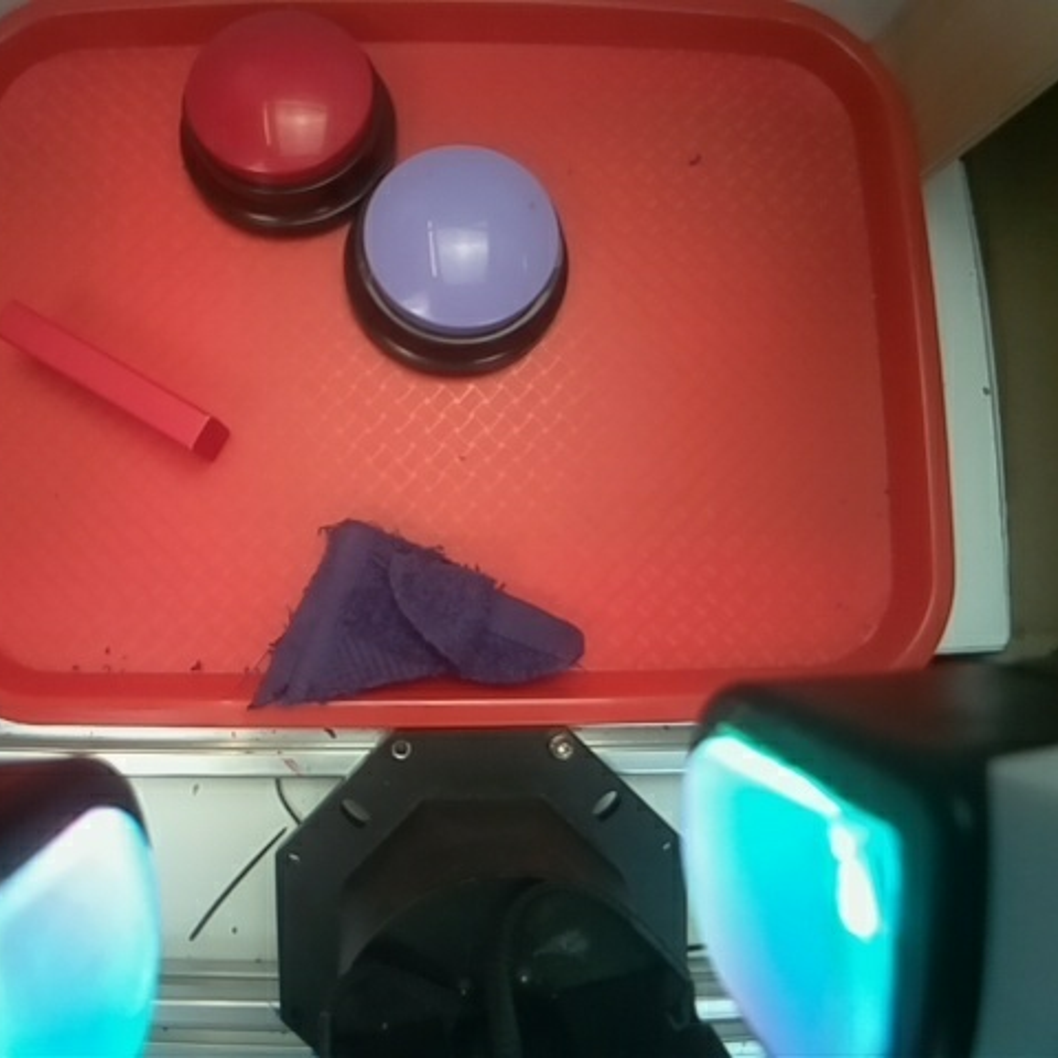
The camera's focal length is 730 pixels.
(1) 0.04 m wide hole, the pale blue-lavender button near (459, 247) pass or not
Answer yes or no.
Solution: no
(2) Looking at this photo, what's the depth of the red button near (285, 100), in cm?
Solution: about 25.7 cm
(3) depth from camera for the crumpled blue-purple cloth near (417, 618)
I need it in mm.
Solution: about 262 mm
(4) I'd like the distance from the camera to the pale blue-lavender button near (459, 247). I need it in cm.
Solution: about 25.3 cm
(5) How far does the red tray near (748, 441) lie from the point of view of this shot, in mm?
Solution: about 291 mm
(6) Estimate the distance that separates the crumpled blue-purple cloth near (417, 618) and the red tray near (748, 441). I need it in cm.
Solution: about 15.2 cm
